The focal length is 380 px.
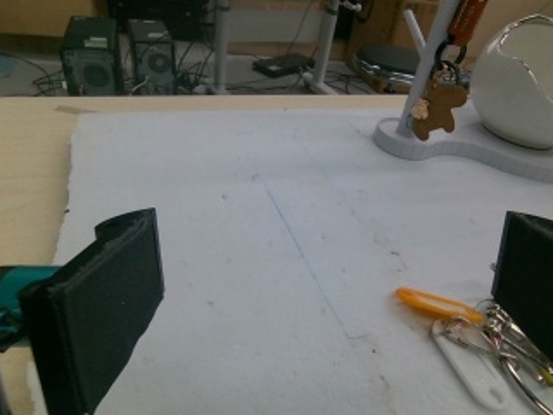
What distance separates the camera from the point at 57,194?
27.5 cm

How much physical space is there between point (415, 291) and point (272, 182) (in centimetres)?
13.2

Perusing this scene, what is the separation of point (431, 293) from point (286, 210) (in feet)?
0.354

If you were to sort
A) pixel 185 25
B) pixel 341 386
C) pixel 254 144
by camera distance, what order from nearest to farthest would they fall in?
pixel 341 386
pixel 254 144
pixel 185 25

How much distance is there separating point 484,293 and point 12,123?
404 mm

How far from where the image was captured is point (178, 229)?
0.779 feet

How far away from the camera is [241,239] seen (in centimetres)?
23.6

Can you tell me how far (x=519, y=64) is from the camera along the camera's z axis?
322mm

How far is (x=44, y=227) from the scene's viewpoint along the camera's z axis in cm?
24.9

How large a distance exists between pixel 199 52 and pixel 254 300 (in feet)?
8.084

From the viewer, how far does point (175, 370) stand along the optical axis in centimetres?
16.9

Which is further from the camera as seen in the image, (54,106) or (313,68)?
(313,68)

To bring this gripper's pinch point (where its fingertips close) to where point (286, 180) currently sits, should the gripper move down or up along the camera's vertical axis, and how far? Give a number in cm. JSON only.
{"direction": "up", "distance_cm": 2.8}

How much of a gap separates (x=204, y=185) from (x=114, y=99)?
20.1 centimetres

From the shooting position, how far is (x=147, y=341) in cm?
17.7

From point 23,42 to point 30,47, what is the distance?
3.7 cm

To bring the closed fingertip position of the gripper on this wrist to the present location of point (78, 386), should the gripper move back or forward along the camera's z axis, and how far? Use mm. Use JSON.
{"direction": "back", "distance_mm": 53}

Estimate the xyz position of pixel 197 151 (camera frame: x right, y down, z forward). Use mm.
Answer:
(-64, -46, 309)

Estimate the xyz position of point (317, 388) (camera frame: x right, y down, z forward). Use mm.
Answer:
(18, 82, 169)

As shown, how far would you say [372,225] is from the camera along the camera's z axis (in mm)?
263

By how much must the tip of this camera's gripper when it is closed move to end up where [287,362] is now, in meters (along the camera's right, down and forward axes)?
(-0.008, 0.066, 0.064)

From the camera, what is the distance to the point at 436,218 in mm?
278

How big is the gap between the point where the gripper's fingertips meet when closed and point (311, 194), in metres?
0.170

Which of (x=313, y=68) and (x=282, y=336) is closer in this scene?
(x=282, y=336)

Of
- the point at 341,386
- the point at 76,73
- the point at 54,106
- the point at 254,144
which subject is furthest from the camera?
the point at 76,73

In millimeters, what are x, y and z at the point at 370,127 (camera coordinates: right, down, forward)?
(98, -84, 388)

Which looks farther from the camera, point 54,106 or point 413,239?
point 54,106
